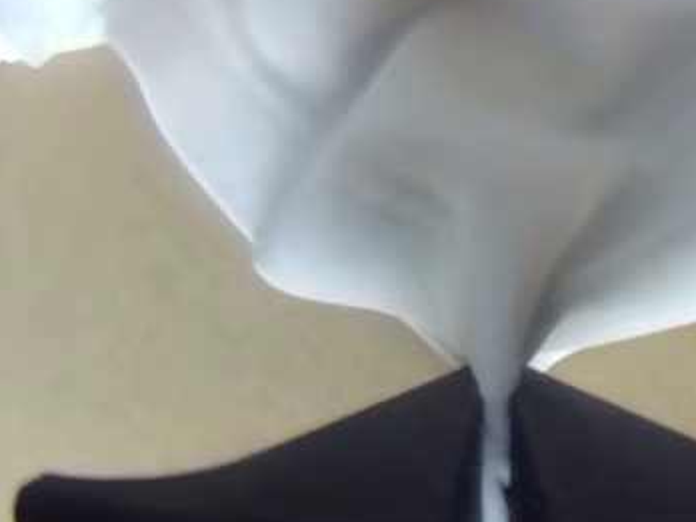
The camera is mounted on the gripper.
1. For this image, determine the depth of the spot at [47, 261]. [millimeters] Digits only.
146
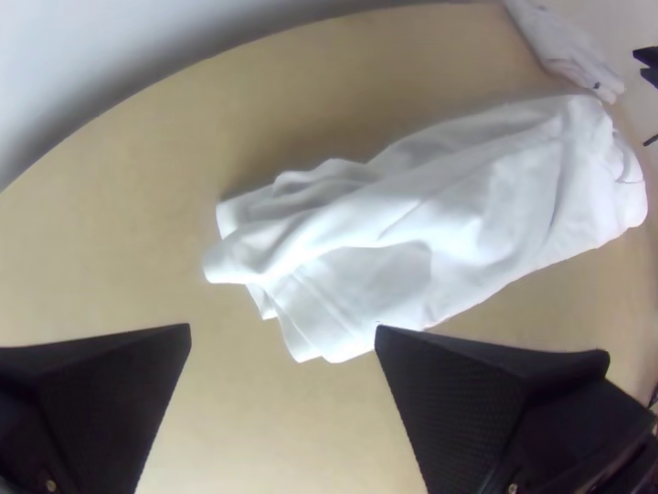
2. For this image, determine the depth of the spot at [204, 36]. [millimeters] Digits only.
393
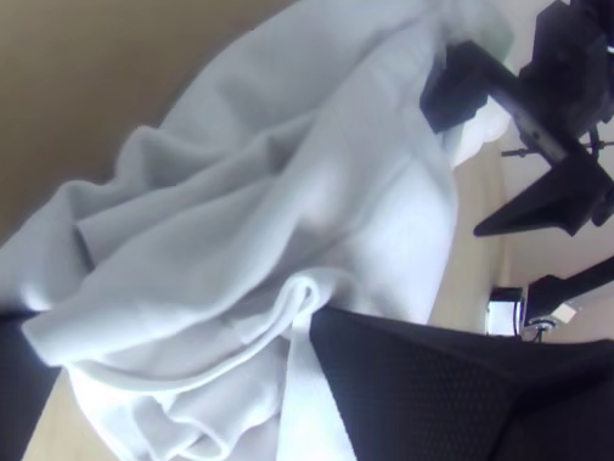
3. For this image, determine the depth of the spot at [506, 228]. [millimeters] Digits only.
219
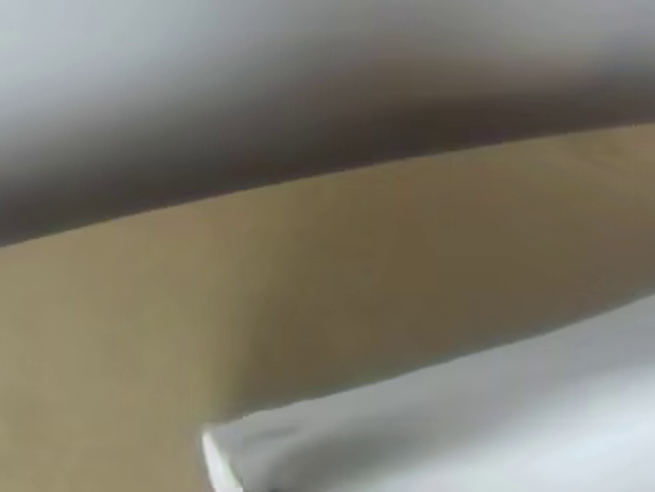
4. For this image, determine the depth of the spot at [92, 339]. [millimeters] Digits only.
202
